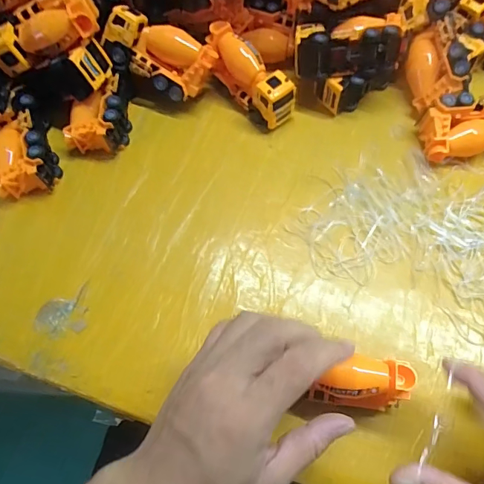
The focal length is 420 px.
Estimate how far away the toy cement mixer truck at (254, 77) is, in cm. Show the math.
Edge pixels: (208, 34), (290, 117)
True span ≈ 11.5 cm
Apparent span = √((290 − 208)² + (117 − 34)²) = 117 px
Depth = focal length × true span ÷ apparent span = 420 × 11.5 ÷ 117 = 41.3 cm
